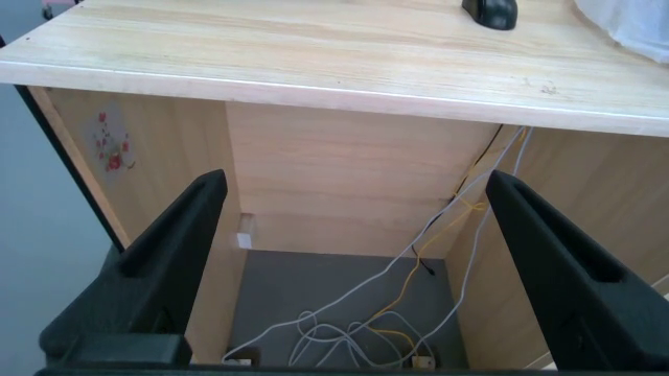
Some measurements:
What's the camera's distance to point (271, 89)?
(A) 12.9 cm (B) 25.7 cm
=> (B) 25.7 cm
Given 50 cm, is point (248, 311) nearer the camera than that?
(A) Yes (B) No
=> (B) No
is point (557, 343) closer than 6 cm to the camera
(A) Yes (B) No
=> (B) No
